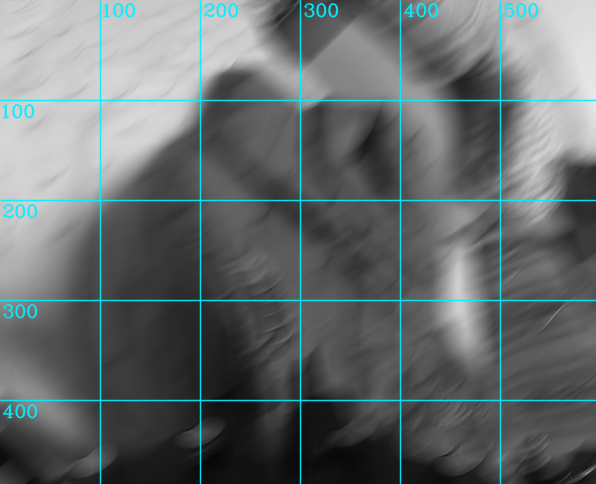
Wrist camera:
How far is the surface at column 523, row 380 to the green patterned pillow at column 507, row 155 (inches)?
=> 21.9 in.
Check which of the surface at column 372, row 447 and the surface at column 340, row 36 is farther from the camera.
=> The surface at column 340, row 36.
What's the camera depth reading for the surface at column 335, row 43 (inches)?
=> 25.4 in.
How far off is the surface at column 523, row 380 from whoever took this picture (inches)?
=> 27.9 in.
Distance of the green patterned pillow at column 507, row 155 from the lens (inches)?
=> 27.8 in.
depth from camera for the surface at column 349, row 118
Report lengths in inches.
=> 17.8 in.
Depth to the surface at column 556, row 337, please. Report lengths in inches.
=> 28.0 in.
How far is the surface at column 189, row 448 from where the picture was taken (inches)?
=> 2.6 in.
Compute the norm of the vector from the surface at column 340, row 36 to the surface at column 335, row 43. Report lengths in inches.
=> 0.8 in.
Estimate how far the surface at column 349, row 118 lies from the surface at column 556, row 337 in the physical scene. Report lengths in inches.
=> 30.6 in.
